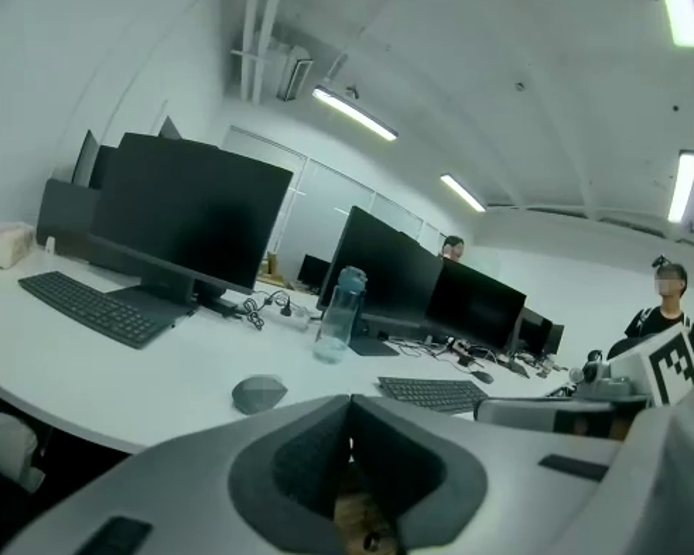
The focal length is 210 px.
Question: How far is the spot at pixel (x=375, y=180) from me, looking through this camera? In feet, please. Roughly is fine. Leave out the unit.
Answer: 11

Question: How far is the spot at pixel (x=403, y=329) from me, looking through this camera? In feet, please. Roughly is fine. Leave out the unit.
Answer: 3

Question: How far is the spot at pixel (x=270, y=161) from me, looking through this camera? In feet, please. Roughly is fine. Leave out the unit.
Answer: 9

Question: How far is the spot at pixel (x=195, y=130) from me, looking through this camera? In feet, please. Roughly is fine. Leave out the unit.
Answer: 6

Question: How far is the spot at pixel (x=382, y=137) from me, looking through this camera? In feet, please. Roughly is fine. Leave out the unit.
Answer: 10

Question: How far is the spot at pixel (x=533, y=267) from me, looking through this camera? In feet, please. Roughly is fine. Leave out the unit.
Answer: 10

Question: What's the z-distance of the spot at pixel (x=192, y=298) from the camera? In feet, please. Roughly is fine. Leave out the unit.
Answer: 2

